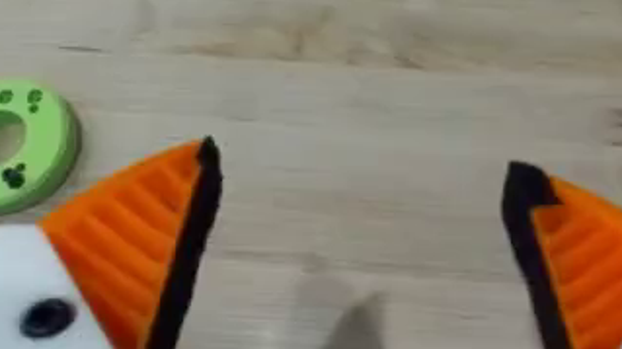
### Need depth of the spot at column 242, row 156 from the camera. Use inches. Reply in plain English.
17.8 inches from the camera.

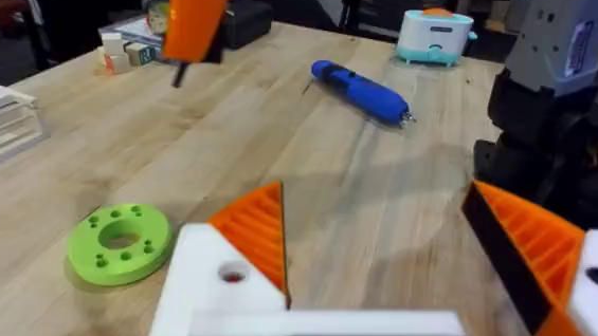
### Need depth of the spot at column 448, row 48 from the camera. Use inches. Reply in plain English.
31.1 inches from the camera.

